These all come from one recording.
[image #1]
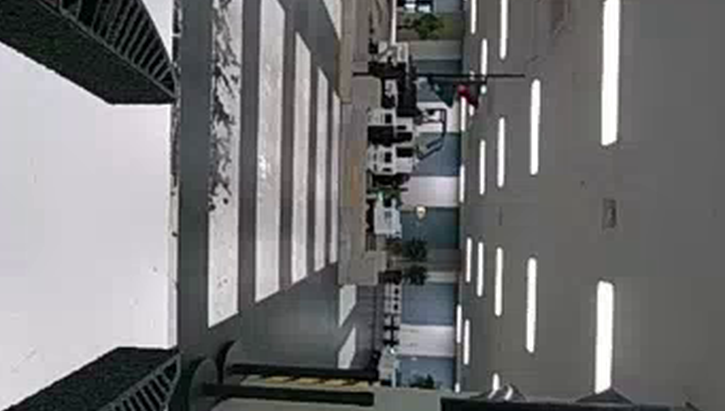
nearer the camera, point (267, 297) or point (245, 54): point (245, 54)
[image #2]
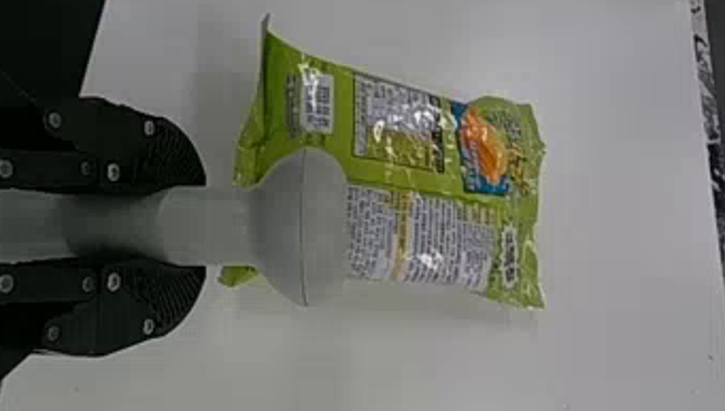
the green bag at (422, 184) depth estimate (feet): 1.0
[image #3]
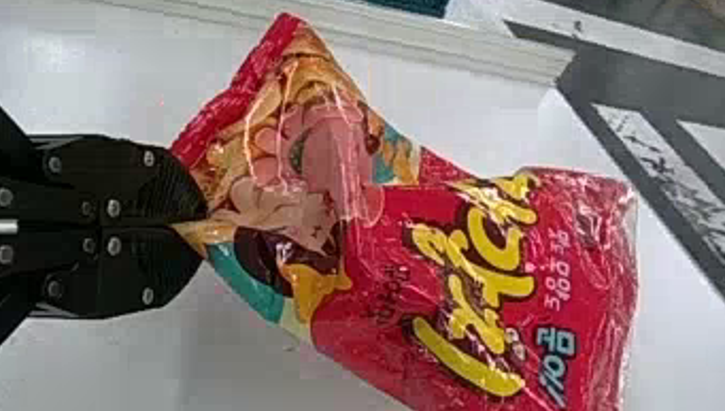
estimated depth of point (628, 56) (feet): 11.2
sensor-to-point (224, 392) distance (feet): 0.7
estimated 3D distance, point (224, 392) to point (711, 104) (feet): 13.4
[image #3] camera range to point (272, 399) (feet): 0.7
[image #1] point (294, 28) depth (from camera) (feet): 13.2
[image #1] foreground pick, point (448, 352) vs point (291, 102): point (291, 102)
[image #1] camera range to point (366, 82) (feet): 21.9
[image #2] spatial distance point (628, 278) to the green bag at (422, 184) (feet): 0.8
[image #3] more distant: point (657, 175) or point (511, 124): point (657, 175)
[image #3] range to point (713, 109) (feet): 10.8
